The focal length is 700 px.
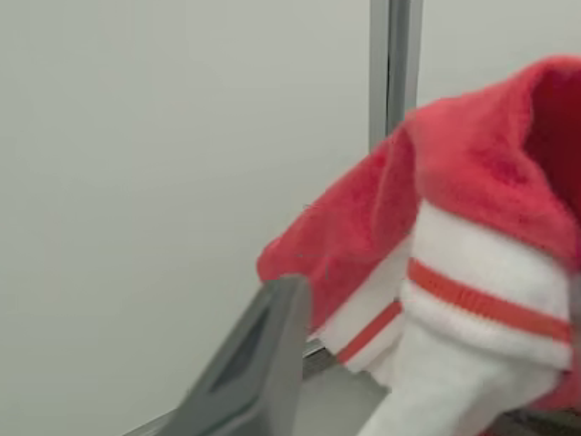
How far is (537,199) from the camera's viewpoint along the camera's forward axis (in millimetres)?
101

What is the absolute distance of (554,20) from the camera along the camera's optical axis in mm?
859

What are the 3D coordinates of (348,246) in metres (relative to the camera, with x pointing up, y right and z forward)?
(-0.006, 0.012, 0.139)

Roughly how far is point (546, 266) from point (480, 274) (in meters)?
0.011

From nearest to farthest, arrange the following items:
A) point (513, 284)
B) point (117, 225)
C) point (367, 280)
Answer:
point (513, 284) → point (367, 280) → point (117, 225)

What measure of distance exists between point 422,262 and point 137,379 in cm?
66.3

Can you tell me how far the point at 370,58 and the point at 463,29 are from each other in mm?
136

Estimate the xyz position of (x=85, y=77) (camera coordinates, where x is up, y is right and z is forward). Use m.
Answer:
(0.108, -0.153, 0.591)

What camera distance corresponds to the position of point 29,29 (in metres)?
0.557

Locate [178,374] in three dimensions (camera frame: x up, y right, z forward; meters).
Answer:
(-0.162, -0.112, 0.754)

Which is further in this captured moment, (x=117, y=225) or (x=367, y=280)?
(x=117, y=225)

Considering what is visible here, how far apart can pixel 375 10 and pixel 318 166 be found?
0.171 metres

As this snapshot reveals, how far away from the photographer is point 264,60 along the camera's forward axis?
0.670 metres

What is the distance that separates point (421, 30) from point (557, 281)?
27.35 inches

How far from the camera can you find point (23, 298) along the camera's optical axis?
63.4 cm

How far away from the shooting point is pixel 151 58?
61.3 centimetres

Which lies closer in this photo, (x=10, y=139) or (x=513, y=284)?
(x=513, y=284)

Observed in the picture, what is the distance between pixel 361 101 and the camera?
75.1 centimetres

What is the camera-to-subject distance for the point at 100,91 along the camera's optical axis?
1.972 feet

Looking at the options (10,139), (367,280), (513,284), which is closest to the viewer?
(513,284)

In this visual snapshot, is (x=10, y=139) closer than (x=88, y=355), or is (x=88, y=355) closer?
(x=10, y=139)

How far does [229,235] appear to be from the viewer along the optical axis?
2.376 feet

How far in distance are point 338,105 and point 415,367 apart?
0.642 meters
